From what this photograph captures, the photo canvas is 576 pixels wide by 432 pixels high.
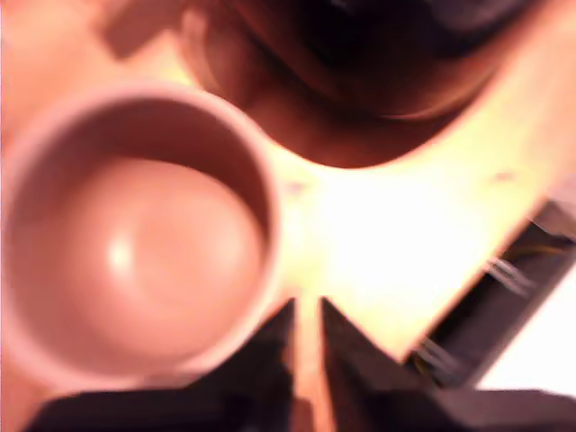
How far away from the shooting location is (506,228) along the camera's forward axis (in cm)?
32.9

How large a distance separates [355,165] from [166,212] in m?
0.161

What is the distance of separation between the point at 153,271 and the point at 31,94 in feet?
0.609

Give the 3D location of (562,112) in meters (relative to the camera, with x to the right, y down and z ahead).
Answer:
(0.228, -0.085, 0.343)

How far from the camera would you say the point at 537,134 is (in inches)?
13.46

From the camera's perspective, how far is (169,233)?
1.023ft

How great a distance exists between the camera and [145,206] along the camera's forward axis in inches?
12.34

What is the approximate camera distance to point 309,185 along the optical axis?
347 millimetres

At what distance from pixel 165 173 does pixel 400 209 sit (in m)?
0.192

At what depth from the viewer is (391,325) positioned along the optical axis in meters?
0.318

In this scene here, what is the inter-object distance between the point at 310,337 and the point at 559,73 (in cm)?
30.7

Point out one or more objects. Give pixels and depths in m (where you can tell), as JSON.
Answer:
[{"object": "pot", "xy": [135, 244], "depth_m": 0.307}, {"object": "cooker", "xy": [378, 82]}]

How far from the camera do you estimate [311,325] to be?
1.054ft

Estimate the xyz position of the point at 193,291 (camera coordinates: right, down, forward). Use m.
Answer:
(-0.073, 0.057, 0.305)

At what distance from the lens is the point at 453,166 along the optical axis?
34.2cm
